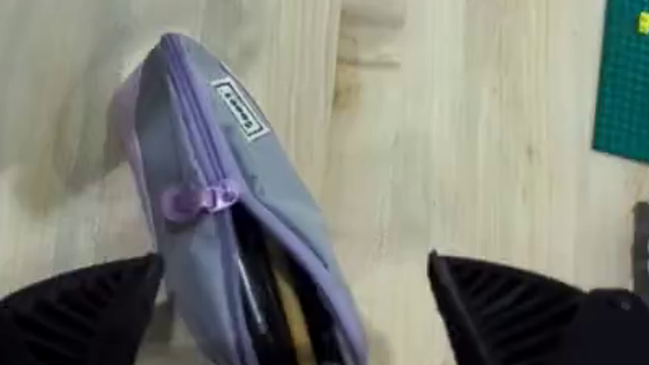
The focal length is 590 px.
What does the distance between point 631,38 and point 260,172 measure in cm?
33.0

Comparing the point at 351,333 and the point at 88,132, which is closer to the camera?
the point at 351,333

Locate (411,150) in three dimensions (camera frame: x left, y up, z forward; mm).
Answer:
(-59, 22, 411)

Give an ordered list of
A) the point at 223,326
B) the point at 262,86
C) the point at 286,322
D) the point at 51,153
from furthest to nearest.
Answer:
the point at 262,86
the point at 51,153
the point at 286,322
the point at 223,326

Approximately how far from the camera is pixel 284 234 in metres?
0.29

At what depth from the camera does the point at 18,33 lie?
36.5 centimetres

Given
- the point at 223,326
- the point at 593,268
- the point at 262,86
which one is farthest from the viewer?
the point at 593,268

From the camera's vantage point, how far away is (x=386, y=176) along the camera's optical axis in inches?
15.87

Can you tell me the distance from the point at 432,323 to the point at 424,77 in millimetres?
170

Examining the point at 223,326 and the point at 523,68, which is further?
the point at 523,68

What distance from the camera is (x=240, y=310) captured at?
11.10 inches

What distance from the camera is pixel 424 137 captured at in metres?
0.41

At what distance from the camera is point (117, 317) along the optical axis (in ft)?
0.53

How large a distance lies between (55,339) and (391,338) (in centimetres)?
26.1

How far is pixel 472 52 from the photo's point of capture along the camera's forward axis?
437 mm

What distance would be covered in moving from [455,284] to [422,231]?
0.736ft

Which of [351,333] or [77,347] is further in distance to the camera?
[351,333]

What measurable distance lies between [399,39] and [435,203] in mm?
118

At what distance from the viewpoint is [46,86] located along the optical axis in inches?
14.28

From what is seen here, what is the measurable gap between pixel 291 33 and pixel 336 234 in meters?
0.14

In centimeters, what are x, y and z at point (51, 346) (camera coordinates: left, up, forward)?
(7.3, -4.4, 15.2)

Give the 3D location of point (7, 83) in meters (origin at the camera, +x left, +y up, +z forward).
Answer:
(0.195, 0.061, 0.358)

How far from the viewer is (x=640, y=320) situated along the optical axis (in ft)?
0.53
